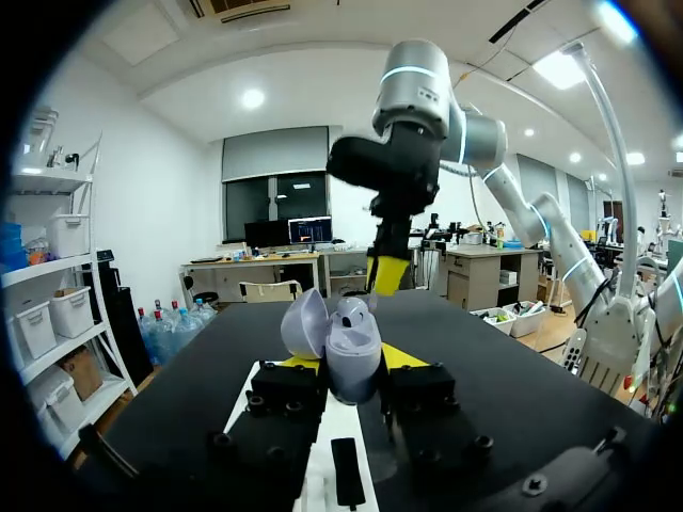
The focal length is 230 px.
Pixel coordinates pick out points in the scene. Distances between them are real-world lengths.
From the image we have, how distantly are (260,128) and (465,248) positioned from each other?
9.724ft

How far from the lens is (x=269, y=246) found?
2.553 m

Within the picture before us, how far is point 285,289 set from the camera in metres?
1.474

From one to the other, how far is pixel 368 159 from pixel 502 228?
8.268 ft

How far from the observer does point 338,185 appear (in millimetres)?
2885

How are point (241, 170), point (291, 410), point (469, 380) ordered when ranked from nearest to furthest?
point (291, 410) → point (469, 380) → point (241, 170)

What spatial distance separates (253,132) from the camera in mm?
2612

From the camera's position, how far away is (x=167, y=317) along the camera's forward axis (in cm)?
130.4

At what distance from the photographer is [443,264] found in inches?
82.52

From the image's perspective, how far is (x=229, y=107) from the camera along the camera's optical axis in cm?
181.9

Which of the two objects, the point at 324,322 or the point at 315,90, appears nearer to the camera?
the point at 324,322

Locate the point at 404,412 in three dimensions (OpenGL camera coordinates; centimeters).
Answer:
(1.9, -5.4, -6.5)

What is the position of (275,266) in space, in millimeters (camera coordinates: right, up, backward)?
(-962, -71, -2735)

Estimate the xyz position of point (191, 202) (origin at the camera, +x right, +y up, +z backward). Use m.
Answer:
(-2.075, 0.756, -2.299)

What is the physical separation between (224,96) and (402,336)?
2.622m

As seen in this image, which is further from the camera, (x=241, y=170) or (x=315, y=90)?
(x=241, y=170)

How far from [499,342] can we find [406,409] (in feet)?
1.293

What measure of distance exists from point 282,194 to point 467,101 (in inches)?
107.03

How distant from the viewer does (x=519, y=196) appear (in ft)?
1.694

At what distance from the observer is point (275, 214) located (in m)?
2.944

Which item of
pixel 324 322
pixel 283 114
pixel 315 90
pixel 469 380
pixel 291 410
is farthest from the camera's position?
pixel 283 114

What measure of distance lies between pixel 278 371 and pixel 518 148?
452.4 centimetres

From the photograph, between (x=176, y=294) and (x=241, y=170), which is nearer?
(x=176, y=294)
